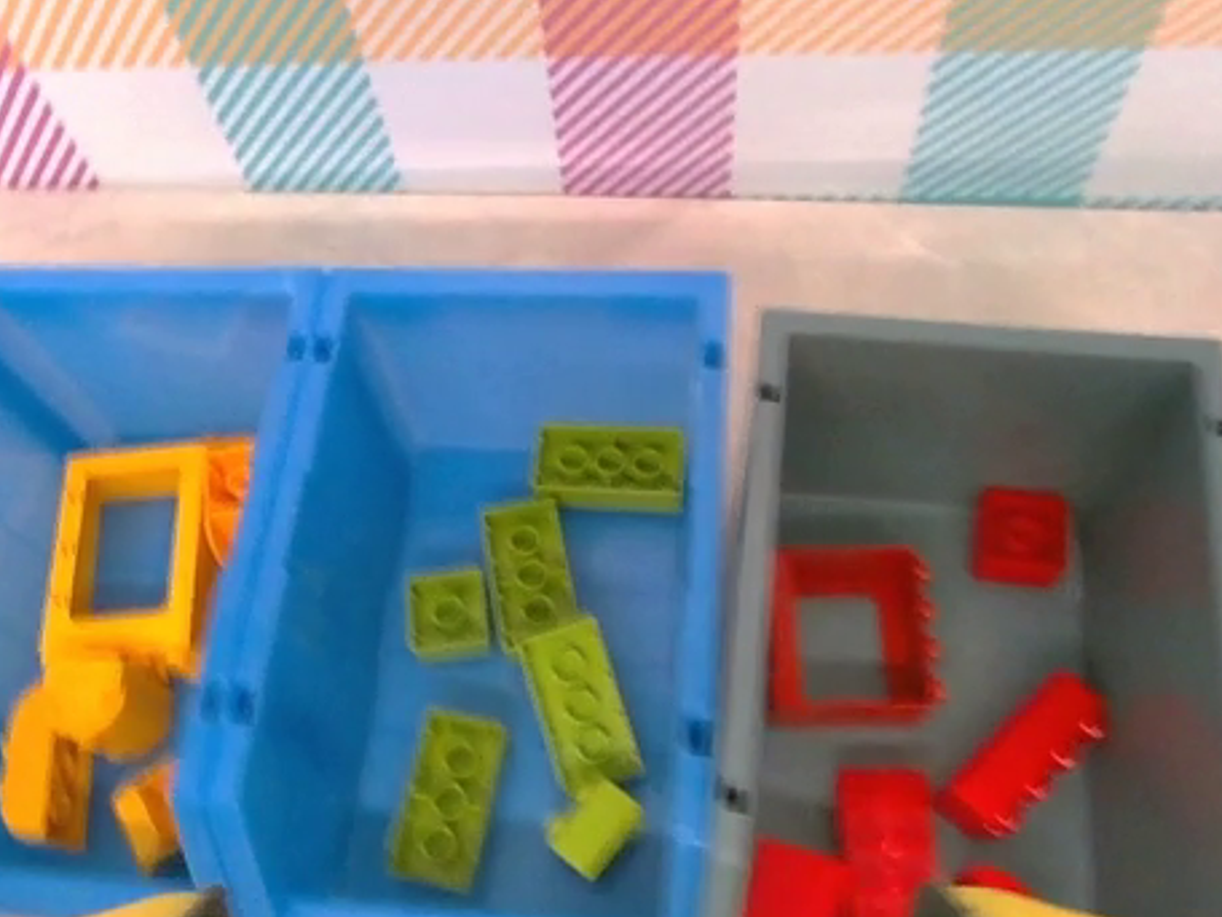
[request] Which half of the frame is the worse place to drop a tool that must not touch the red bricks seen at (x=891, y=824), right or left? Answer in JSON.
[reply] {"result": "right"}
[request] Suppose a tracker confused the two and placed the lime green bricks seen at (x=569, y=690) at the red bricks seen at (x=891, y=824)'s location. In the image, is its error toward the right or left? Answer in JSON.
[reply] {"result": "right"}
